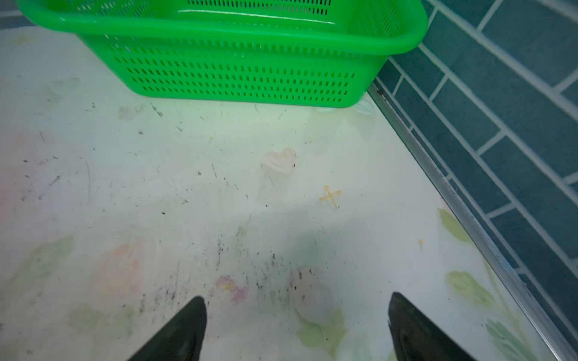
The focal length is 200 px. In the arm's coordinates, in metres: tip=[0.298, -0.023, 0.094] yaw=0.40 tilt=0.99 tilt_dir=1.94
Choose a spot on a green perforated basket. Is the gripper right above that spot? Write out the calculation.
Green perforated basket: at (244, 56)
Where the gripper would land: (287, 306)
Error right in the picture ≈ -0.046 m
Error up in the picture ≈ 0.209 m
Picture right, in the arm's axes = (cos(yaw), sin(yaw)) = (cos(0.40), sin(0.40)) = (0.921, 0.389)
Picture up, in the arm's axes = (-sin(yaw), cos(yaw)) = (-0.389, 0.921)
Move = error right * picture right + error up * picture up = -0.046 * (0.921, 0.389) + 0.209 * (-0.389, 0.921) = (-0.124, 0.175) m
Goal = tip + move = (0.298, -0.023) + (-0.124, 0.175) = (0.174, 0.152) m
Distance to move = sqrt((-0.124)^2 + 0.175^2) = 0.214 m
Lined up (within 0.02 m)? 0.214 >= 0.02, so no
